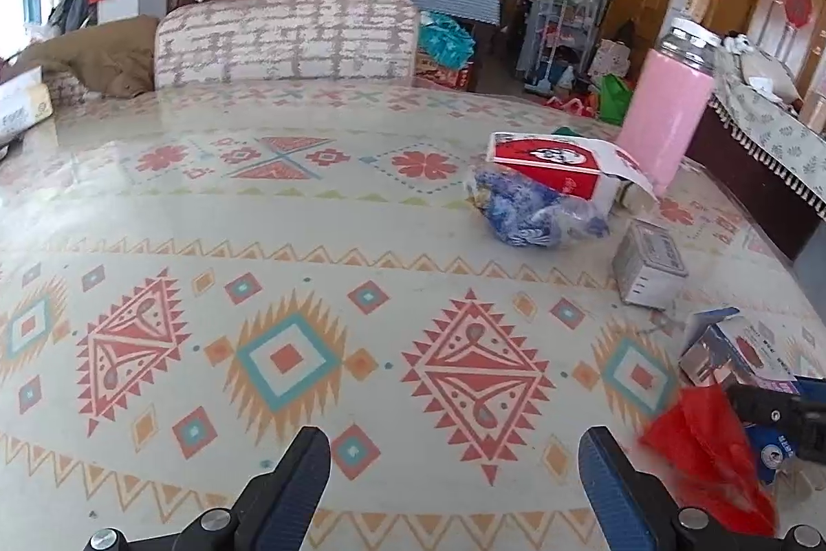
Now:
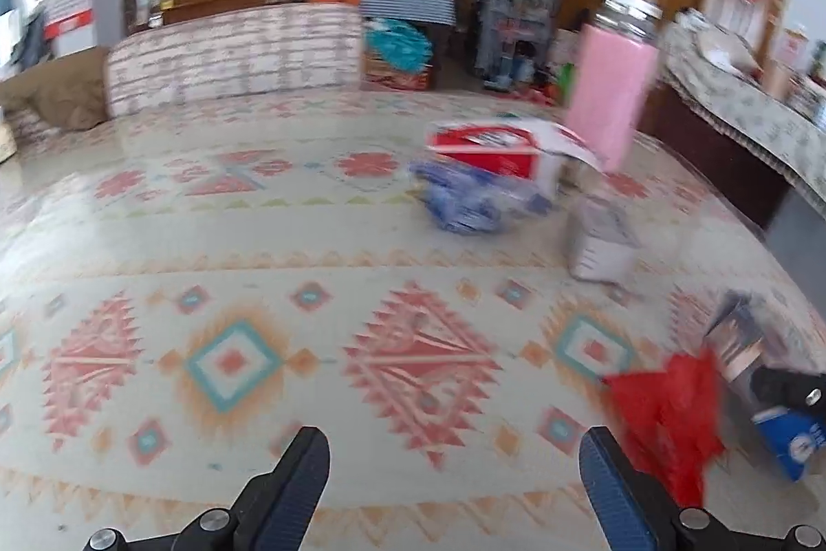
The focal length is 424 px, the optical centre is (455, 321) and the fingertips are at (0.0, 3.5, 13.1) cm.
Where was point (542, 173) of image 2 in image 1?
[601, 194]
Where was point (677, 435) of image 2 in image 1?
[712, 464]
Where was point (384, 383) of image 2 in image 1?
[441, 392]
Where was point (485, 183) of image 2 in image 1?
[548, 200]
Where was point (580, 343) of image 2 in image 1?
[627, 368]
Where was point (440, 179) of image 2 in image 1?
[503, 191]
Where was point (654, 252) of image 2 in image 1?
[696, 281]
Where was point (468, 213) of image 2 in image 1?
[529, 228]
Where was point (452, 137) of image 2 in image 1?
[514, 148]
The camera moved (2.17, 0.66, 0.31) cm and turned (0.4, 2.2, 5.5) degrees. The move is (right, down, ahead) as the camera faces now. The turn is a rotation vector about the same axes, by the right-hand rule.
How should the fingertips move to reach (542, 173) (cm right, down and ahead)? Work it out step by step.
Match in image 1: (601, 194)
Lens distortion: too large to triangulate
Estimated depth ≈ 28.1 cm
Right of the camera ≈ 6.1 cm
Down from the camera ≈ -10.4 cm
From the fingertips = (right, down, depth) - fingertips = (6.1, -10.4, 28.1) - (0.0, 3.5, 13.1) = (6.1, -13.9, 15.0) cm
Between the fingers? no
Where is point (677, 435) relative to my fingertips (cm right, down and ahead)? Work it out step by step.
Match in image 1: (712, 464)
Lens distortion: too large to triangulate
Estimated depth ≈ 16.6 cm
Right of the camera ≈ 9.9 cm
Down from the camera ≈ 5.1 cm
From the fingertips = (right, down, depth) - fingertips = (9.9, 5.1, 16.6) - (0.0, 3.5, 13.1) = (9.9, 1.6, 3.5) cm
Between the fingers? no
